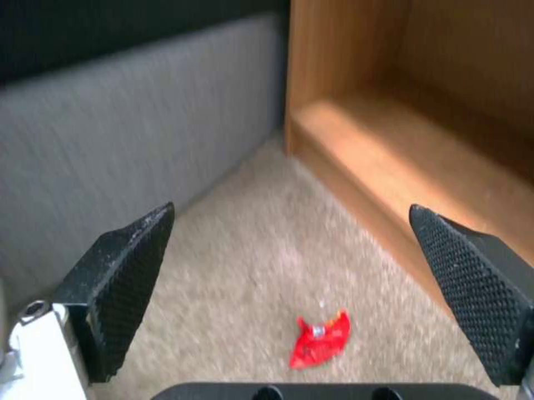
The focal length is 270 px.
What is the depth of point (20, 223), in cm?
26.1
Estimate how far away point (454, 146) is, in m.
0.425
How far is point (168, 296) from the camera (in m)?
0.362
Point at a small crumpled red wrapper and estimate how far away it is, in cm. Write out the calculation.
Pixel: (321, 345)
Opposite edges: (294, 345), (351, 333)
Apparent span = √((351 − 294)² + (345 − 333)²) = 58 px
Actual span ≈ 6.8 cm
Depth = focal length × actual span ÷ apparent span = 270 × 6.8 ÷ 58 = 31.7 cm
